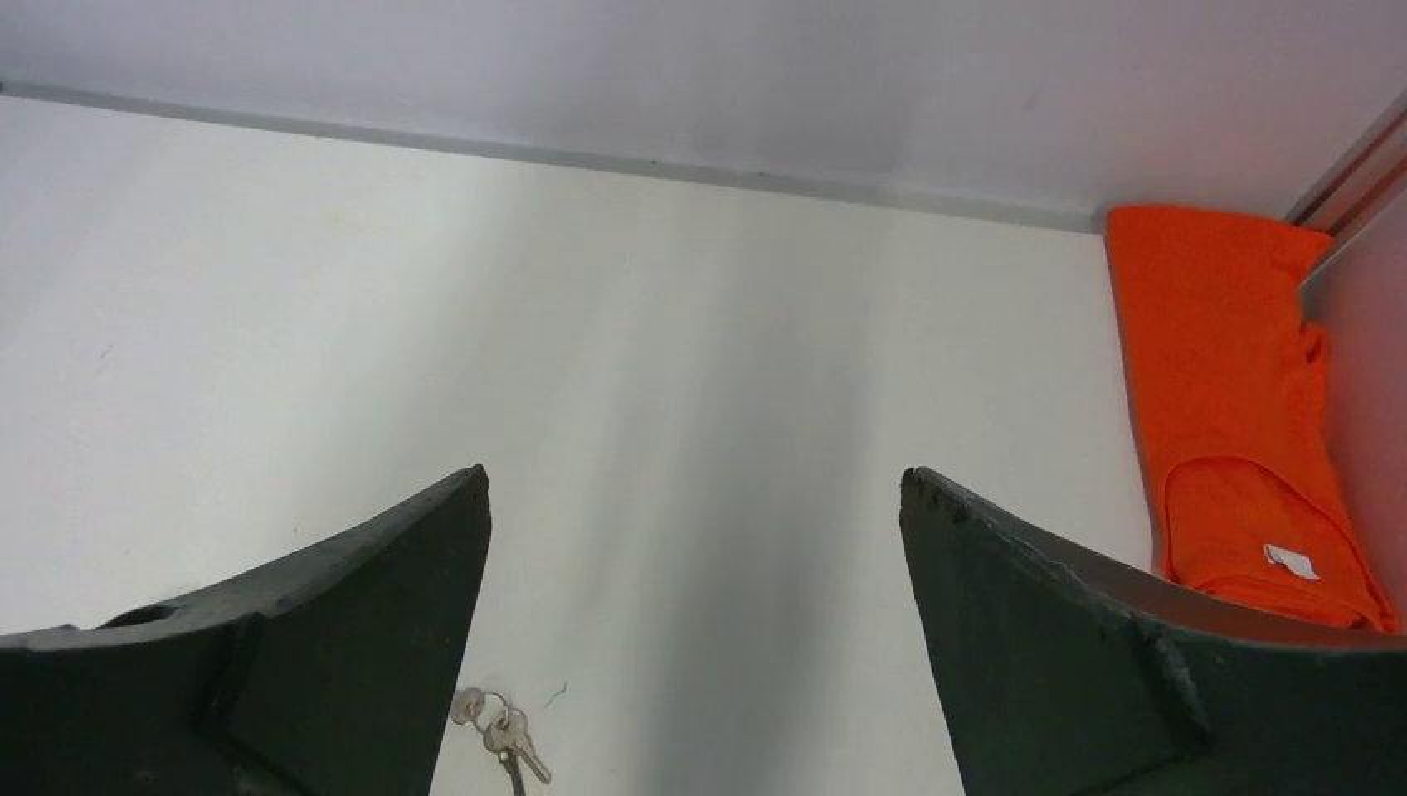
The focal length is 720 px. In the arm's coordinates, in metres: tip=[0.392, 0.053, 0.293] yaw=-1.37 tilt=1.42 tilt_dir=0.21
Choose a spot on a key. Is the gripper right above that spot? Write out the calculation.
Key: at (505, 738)
Spot straight below the gripper: (724, 691)
Gap right in the image ≈ -0.119 m
Gap up in the image ≈ -0.025 m
Image right, in the arm's axes = (cos(yaw), sin(yaw)) = (cos(-1.37), sin(-1.37)) = (0.199, -0.980)
Image up, in the arm's axes = (-sin(yaw), cos(yaw)) = (0.980, 0.199)
Move = gap right * image right + gap up * image up = -0.119 * (0.199, -0.980) + (-0.025) * (0.980, 0.199) = (-0.048, 0.112) m
Goal = tip + move = (0.392, 0.053) + (-0.048, 0.112) = (0.344, 0.165) m
Distance to move = sqrt((-0.048)^2 + 0.112^2) = 0.122 m
Lined up (within 0.02 m)? 0.122 >= 0.02, so no
